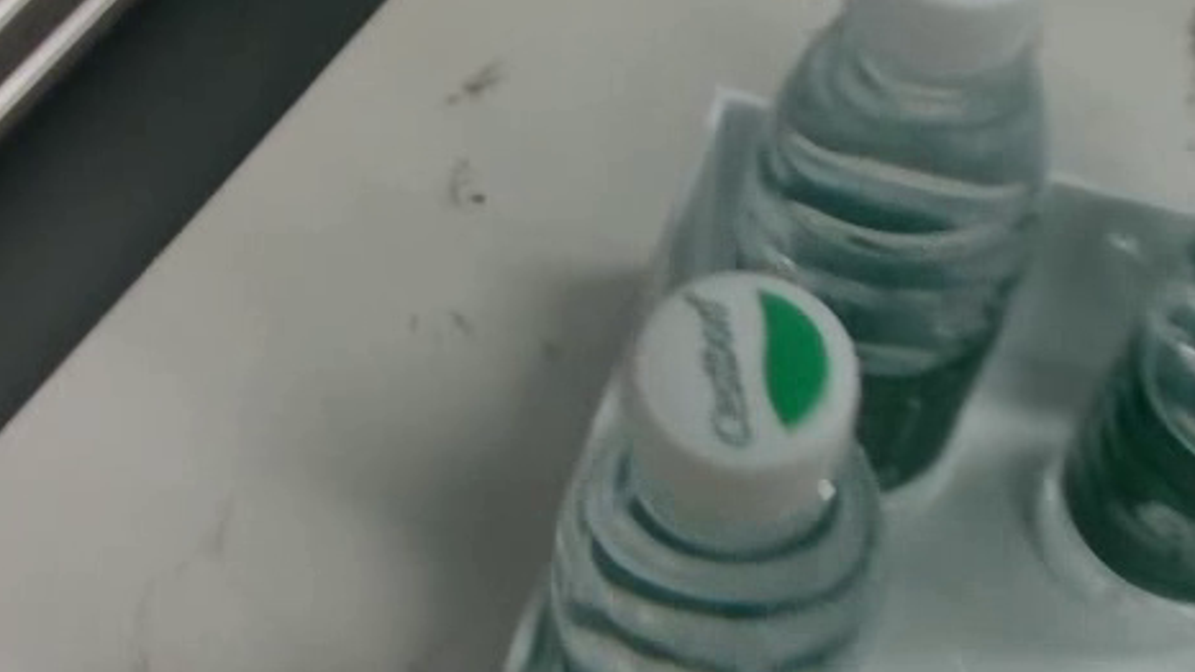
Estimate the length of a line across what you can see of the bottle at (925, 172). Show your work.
Real size ≈ 5.3 cm
Edges: (774, 103), (1033, 222)
Size in the image = √((1033 - 774)² + (222 - 103)²) = 285 px
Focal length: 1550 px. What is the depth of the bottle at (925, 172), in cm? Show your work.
Distance = focal length × real size / size in the image = 1550 × 5.3 / 285 = 28.8 cm
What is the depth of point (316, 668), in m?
0.385
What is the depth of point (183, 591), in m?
0.393
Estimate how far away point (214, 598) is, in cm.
39.2
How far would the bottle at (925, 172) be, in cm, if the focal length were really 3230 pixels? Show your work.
Distance = focal length × real size / size in the image = 3230 × 5.3 / 285 = 60.1 cm
